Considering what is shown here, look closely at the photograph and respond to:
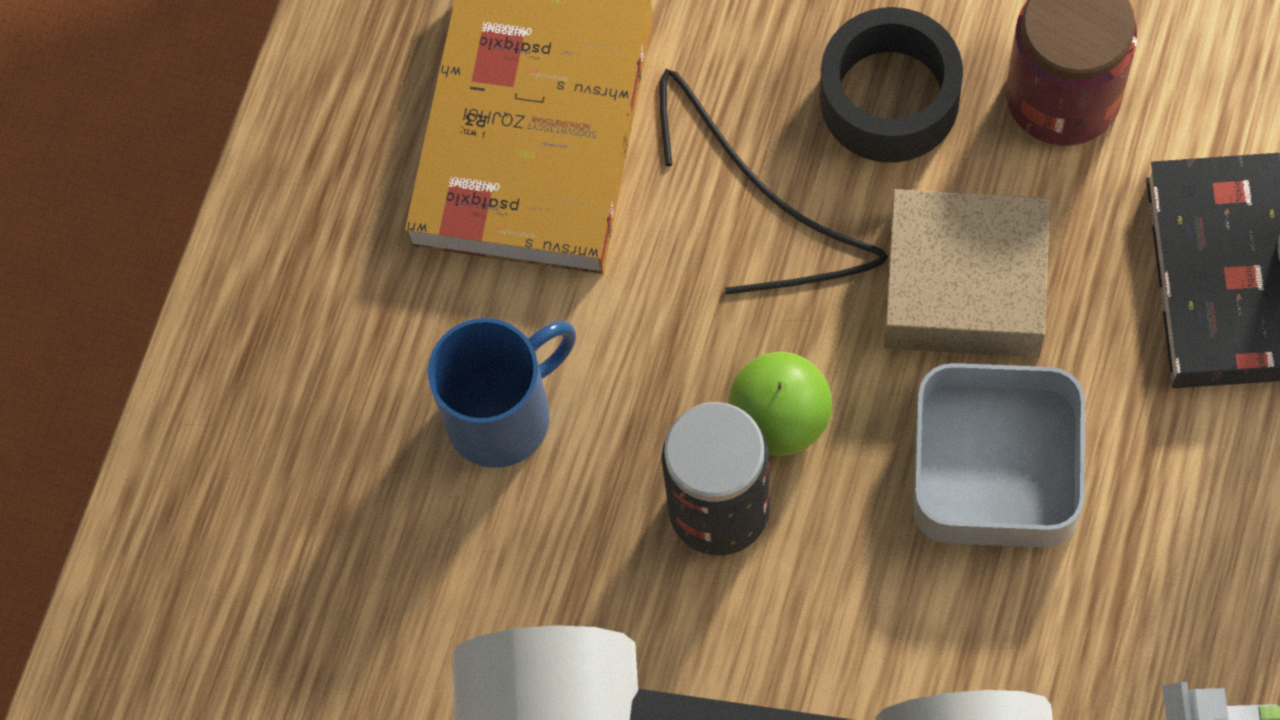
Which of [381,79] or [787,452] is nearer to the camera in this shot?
[787,452]

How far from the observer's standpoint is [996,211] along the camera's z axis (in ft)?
6.745

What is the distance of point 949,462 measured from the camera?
2043mm

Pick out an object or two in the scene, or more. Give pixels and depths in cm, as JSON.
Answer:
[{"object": "mug", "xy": [494, 384], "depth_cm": 207.8}, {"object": "tray", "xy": [999, 455], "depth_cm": 204.2}]

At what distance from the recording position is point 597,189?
209.5cm

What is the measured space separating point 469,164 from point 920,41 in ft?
1.119

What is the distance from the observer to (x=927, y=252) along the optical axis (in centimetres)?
204.8

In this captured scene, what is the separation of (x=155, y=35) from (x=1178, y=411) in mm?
1518

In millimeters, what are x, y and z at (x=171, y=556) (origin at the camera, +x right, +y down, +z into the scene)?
(-331, 139, 2051)

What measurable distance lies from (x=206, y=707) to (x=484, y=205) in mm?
408

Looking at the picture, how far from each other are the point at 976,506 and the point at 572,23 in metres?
0.465

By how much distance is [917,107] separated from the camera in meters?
2.139

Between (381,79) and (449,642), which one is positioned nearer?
(449,642)

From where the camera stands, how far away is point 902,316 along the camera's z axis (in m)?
2.033

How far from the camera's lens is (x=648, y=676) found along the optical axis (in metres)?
2.005

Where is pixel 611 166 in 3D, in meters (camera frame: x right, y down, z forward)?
(-0.021, -0.140, 2.100)

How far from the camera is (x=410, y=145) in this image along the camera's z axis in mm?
2149
